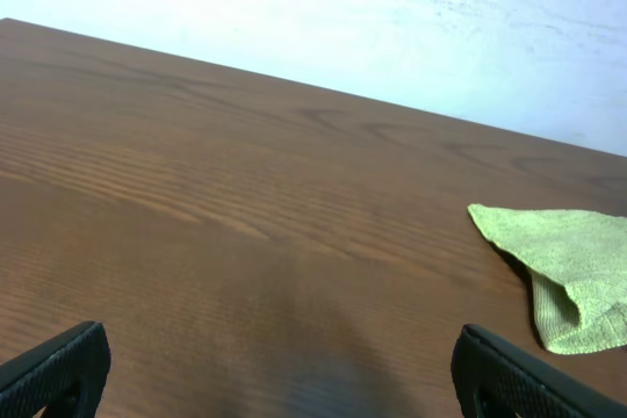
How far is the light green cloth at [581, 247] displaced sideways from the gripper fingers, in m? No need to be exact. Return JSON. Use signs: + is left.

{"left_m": -0.31}

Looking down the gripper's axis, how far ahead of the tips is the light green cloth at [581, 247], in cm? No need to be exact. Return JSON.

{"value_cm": 26}

